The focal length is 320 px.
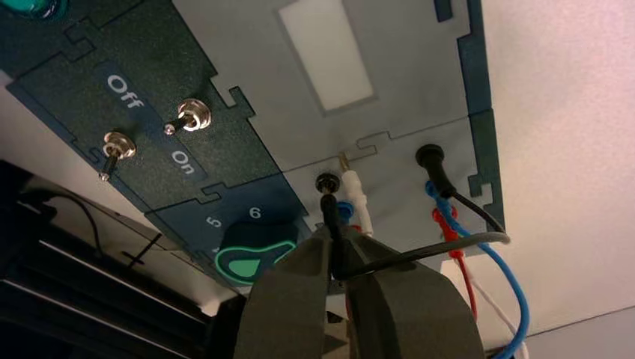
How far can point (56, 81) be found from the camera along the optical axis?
153 millimetres

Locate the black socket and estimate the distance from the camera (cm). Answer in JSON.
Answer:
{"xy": [326, 182], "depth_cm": 17.7}

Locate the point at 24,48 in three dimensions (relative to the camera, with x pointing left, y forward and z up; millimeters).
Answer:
(131, 143, 59)

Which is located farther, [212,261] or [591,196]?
[591,196]

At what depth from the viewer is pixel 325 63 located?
0.447 feet

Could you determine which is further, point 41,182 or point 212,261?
point 41,182

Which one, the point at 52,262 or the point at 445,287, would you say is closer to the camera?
the point at 445,287

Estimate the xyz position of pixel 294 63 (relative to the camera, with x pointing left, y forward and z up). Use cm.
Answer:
(0.9, 13.8, 5.0)

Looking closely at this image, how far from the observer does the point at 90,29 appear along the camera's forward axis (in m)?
0.135

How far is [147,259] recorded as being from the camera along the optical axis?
1.702 feet

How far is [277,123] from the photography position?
0.158 meters

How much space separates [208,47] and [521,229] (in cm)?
32.2

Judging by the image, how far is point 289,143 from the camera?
0.165 meters

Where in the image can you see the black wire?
[449,247]

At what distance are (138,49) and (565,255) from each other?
413 millimetres

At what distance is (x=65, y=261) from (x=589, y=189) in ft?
1.833

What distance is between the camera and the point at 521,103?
228 mm

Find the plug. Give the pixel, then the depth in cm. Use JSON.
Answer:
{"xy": [330, 217], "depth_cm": 14.0}

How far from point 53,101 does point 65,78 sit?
0.018 meters

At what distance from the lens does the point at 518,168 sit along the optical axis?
0.869 ft
